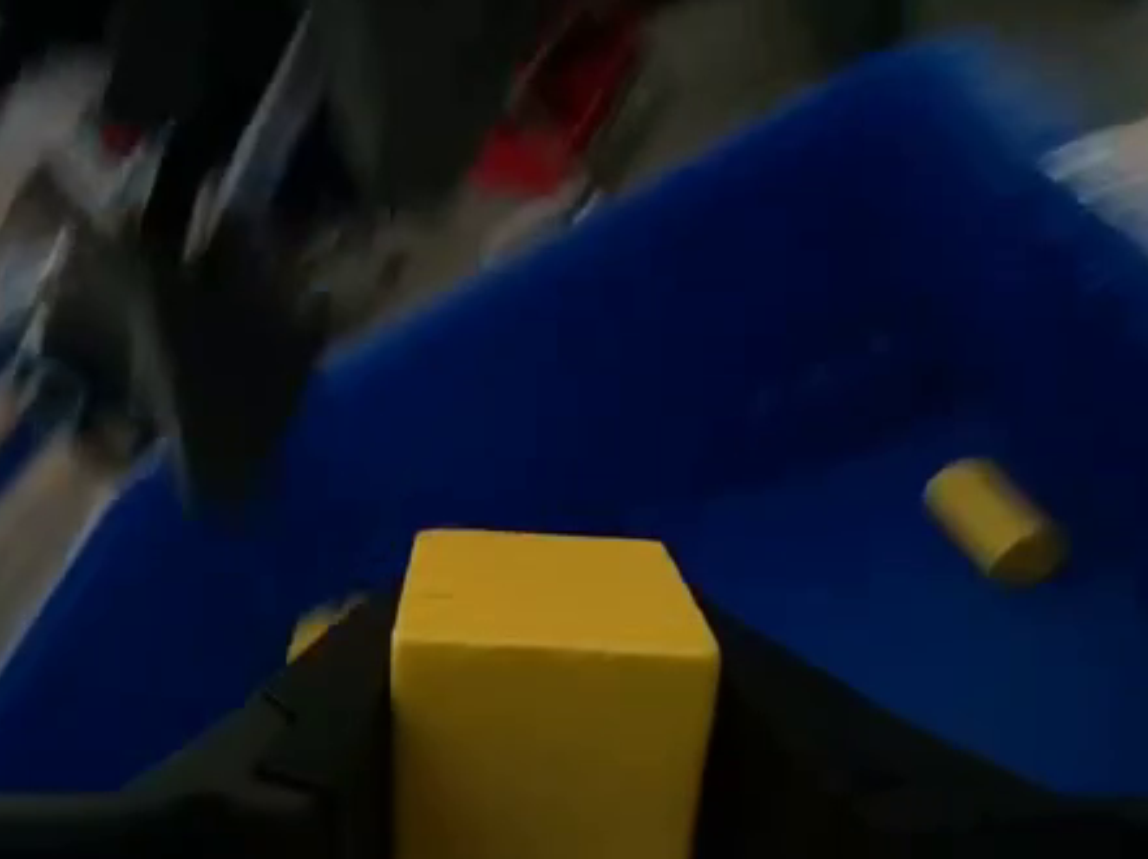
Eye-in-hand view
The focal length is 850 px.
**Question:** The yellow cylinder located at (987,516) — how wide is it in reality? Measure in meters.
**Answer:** 0.036 m

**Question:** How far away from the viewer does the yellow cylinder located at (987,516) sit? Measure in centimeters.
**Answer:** 38.5 cm

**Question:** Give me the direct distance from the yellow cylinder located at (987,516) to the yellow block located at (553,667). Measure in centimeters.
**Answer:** 38.7 cm

